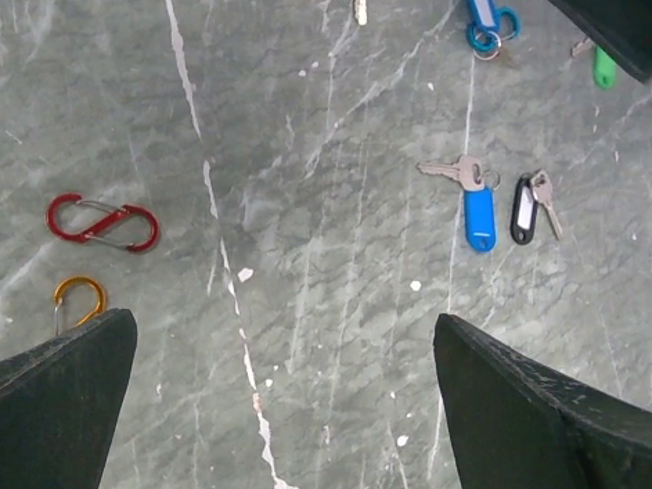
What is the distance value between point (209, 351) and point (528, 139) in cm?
27.2

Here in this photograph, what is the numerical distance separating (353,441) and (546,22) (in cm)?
33.6

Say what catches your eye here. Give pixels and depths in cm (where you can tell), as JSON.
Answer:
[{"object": "black-tagged key", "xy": [523, 208], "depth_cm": 38.9}, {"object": "blue-tagged key", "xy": [479, 215], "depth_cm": 36.5}, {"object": "red S-shaped clip", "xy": [101, 220], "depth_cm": 25.5}, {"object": "green tag", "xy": [604, 67]}, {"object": "orange clip", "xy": [78, 299], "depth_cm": 25.0}]

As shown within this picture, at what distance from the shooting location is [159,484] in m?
0.261

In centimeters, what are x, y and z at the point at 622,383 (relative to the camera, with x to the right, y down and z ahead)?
(23.1, 10.9, 42.7)

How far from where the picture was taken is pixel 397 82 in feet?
1.143

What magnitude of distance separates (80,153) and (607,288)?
385mm

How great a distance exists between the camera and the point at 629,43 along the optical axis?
0.233 m

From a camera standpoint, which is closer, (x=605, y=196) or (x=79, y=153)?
(x=79, y=153)

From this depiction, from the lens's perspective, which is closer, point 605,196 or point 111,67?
point 111,67

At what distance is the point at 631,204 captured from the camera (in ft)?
1.473

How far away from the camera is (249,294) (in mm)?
291

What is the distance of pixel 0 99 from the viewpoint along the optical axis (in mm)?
242

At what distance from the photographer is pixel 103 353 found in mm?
128

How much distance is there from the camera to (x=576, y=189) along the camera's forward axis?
1.375ft

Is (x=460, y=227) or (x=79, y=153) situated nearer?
(x=79, y=153)

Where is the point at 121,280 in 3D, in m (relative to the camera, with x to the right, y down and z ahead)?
(-0.100, 0.018, 0.260)

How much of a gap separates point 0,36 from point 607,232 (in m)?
0.424
